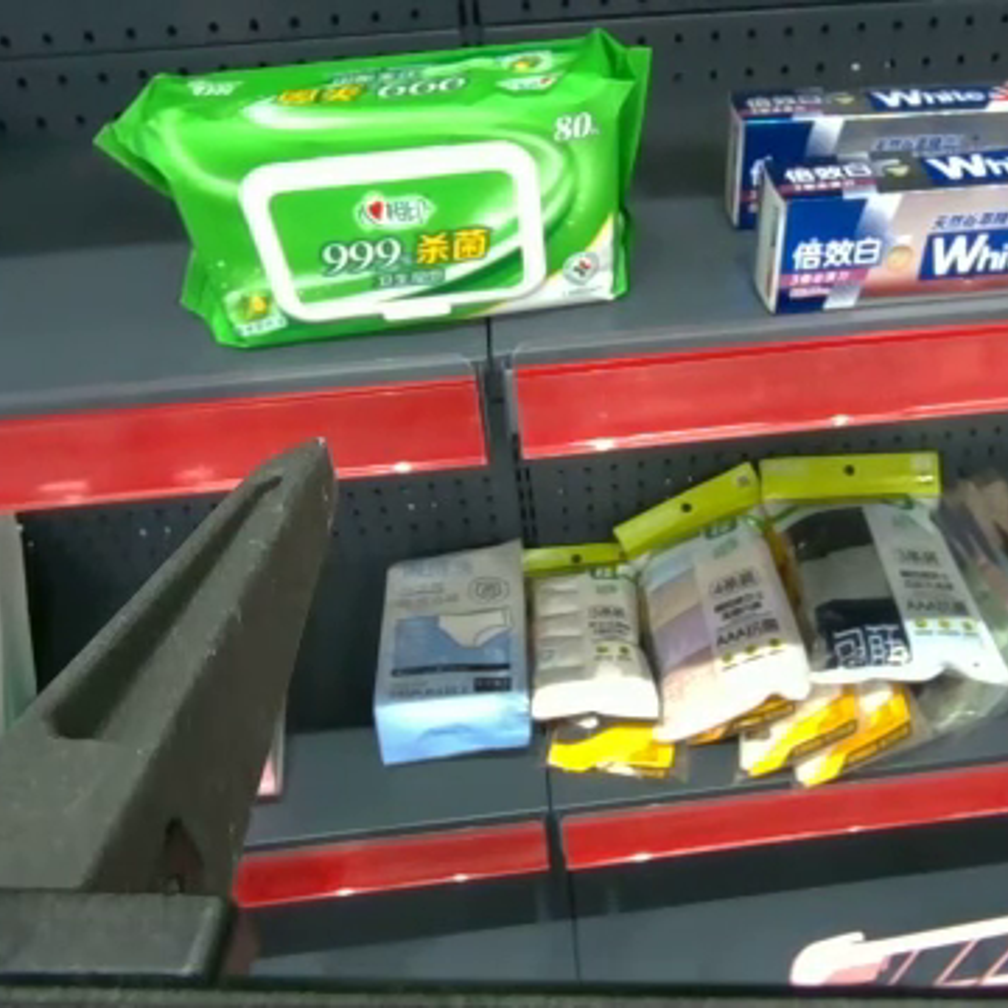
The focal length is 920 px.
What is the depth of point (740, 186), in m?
0.488
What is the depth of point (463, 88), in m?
0.373
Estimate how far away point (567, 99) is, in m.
0.368
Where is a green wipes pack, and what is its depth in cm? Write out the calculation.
Position in the image: (393, 183)
Endpoints: (182, 214), (631, 168)
Size in the image = √((631 - 182)² + (214 - 168)²) = 451 px
Physical size ≈ 18.7 cm
Distance from the camera = focal length × physical size / size in the image = 920 × 18.7 / 451 = 38.1 cm
